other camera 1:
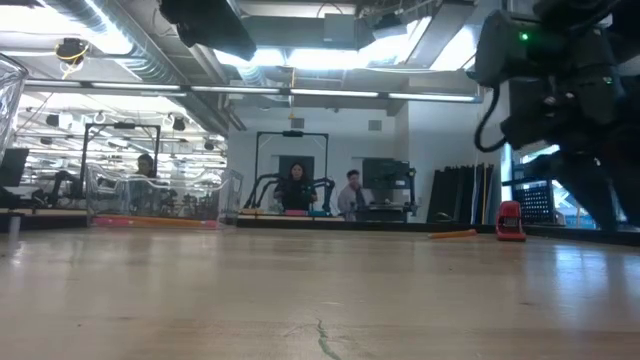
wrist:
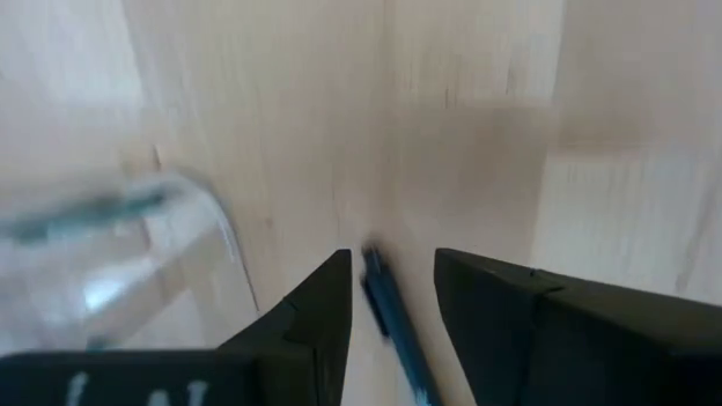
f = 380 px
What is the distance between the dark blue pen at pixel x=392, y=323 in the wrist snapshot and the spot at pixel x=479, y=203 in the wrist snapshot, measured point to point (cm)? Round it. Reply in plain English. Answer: The straight-line distance between the dark blue pen at pixel x=392, y=323 in the wrist snapshot and the spot at pixel x=479, y=203 in the wrist snapshot is 5 cm.
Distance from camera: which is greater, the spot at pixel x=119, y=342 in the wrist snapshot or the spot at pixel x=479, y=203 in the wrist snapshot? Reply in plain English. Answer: Out of the spot at pixel x=119, y=342 in the wrist snapshot and the spot at pixel x=479, y=203 in the wrist snapshot, the one further from the camera is the spot at pixel x=119, y=342 in the wrist snapshot.
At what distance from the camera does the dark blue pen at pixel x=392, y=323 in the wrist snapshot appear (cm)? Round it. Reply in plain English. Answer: The camera depth at the dark blue pen at pixel x=392, y=323 in the wrist snapshot is 14 cm.
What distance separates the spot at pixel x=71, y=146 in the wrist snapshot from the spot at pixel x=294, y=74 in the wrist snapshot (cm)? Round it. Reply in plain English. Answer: The real-world distance between the spot at pixel x=71, y=146 in the wrist snapshot and the spot at pixel x=294, y=74 in the wrist snapshot is approximately 11 cm.
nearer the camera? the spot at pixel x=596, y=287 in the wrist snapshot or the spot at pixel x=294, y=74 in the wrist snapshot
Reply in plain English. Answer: Of the spot at pixel x=294, y=74 in the wrist snapshot and the spot at pixel x=596, y=287 in the wrist snapshot, the one nearer the lens is the spot at pixel x=596, y=287 in the wrist snapshot.
